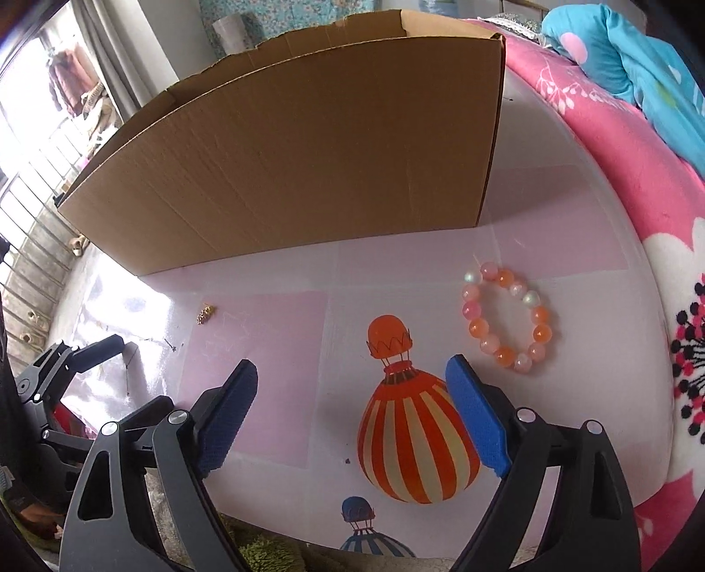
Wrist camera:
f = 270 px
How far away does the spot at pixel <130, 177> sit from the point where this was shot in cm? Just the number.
10.0
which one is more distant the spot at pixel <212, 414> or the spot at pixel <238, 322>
spot at pixel <238, 322>
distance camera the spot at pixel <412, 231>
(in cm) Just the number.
15.5
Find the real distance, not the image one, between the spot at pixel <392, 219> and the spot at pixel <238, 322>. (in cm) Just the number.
10.9
